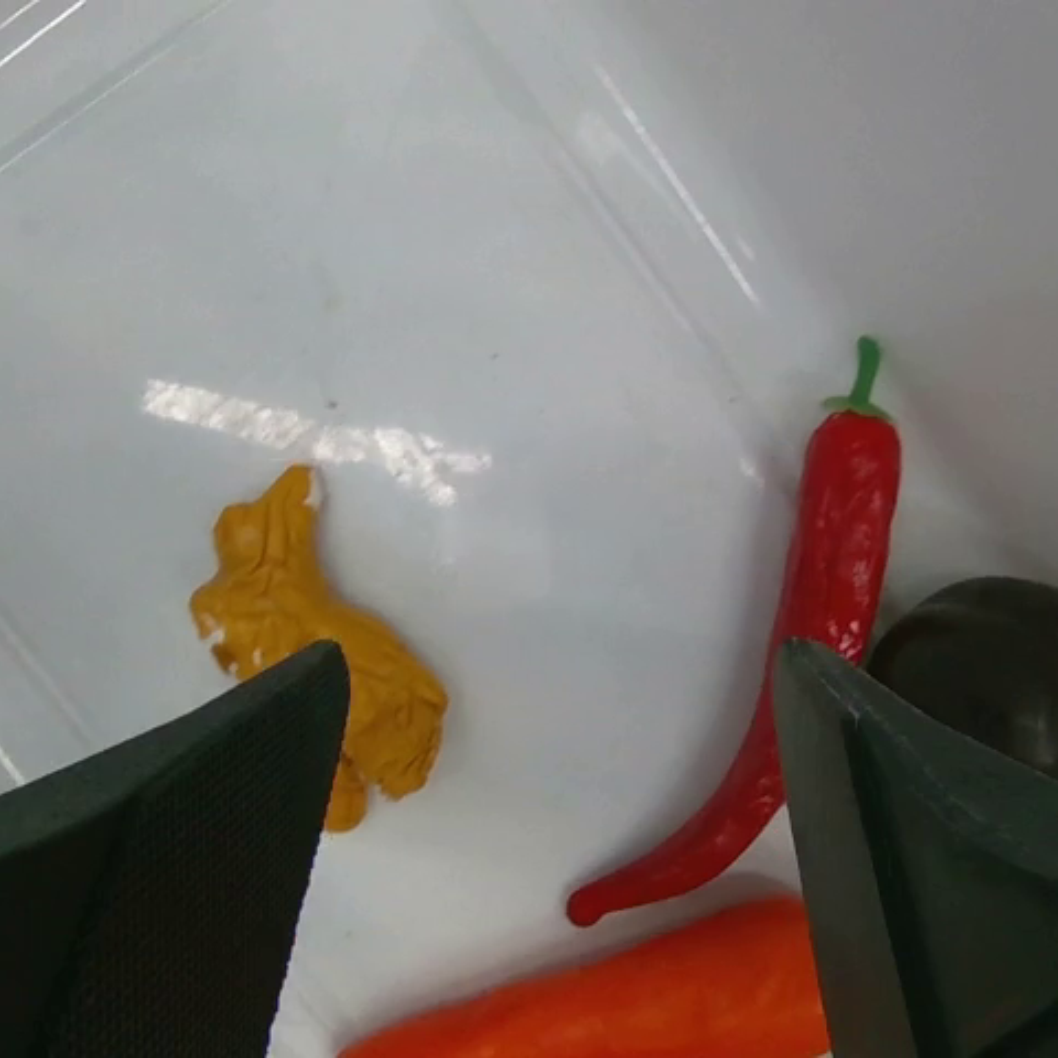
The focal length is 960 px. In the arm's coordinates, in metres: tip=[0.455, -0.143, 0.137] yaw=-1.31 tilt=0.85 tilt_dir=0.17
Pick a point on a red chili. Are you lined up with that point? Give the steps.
Red chili: at (854, 452)
Going straight down, the gripper lands at: (534, 596)
Offset right in the picture ≈ 0.082 m
Offset up in the picture ≈ 0.038 m
Picture right, in the arm's axes = (cos(yaw), sin(yaw)) = (cos(-1.31), sin(-1.31)) = (0.258, -0.966)
Picture up, in the arm's axes = (-sin(yaw), cos(yaw)) = (0.966, 0.258)
Move = offset right × picture right + offset up × picture up = 0.082 × (0.258, -0.966) + 0.038 × (0.966, 0.258) = (0.058, -0.069) m
Goal = tip + move = (0.455, -0.143) + (0.058, -0.069) = (0.513, -0.212) m
Length of the move = √(0.058² + (-0.069)²) = 0.090 m
Lined up (within 0.02 m)? 0.090 ≥ 0.02, so no
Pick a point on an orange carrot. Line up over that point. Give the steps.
Orange carrot: at (704, 992)
Going straight down, the gripper lands at: (534, 596)
Offset right in the picture ≈ 0.042 m
Offset up in the picture ≈ -0.100 m
Picture right, in the arm's axes = (cos(yaw), sin(yaw)) = (cos(-1.31), sin(-1.31)) = (0.258, -0.966)
Picture up, in the arm's axes = (-sin(yaw), cos(yaw)) = (0.966, 0.258)
Move = offset right × picture right + offset up × picture up = 0.042 × (0.258, -0.966) + (-0.100) × (0.966, 0.258) = (-0.086, -0.066) m
Goal = tip + move = (0.455, -0.143) + (-0.086, -0.066) = (0.369, -0.209) m
Length of the move = √((-0.086)² + (-0.066)²) = 0.108 m
Lined up before the move (within 0.02 m)? 0.108 ≥ 0.02, so no
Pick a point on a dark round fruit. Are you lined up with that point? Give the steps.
Dark round fruit: at (1003, 655)
Going straight down, the gripper lands at: (534, 596)
Offset right in the picture ≈ 0.108 m
Offset up in the picture ≈ -0.011 m
Picture right, in the arm's axes = (cos(yaw), sin(yaw)) = (cos(-1.31), sin(-1.31)) = (0.258, -0.966)
Picture up, in the arm's axes = (-sin(yaw), cos(yaw)) = (0.966, 0.258)
Move = offset right × picture right + offset up × picture up = 0.108 × (0.258, -0.966) + (-0.011) × (0.966, 0.258) = (0.017, -0.107) m
Goal = tip + move = (0.455, -0.143) + (0.017, -0.107) = (0.472, -0.250) m
Length of the move = √(0.017² + (-0.107)²) = 0.108 m
Lined up (within 0.02 m)? 0.108 ≥ 0.02, so no
